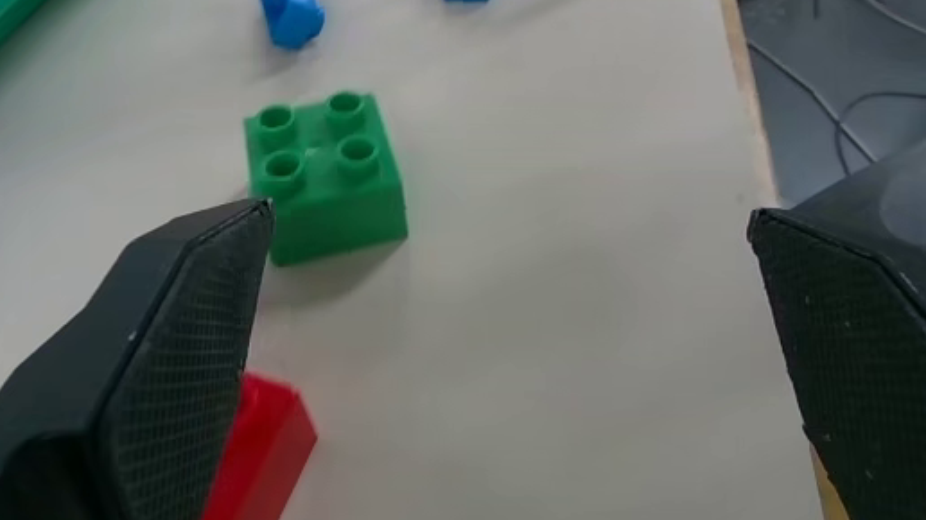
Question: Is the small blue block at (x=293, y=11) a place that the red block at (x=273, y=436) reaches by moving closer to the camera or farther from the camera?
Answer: farther

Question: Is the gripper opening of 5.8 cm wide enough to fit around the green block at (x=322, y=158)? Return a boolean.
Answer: true

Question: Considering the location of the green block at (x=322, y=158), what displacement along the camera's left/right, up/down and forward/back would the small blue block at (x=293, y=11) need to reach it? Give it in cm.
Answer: right: 1.9 cm; down: 4.7 cm; back: 5.2 cm

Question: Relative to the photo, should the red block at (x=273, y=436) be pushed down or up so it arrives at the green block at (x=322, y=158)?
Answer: up

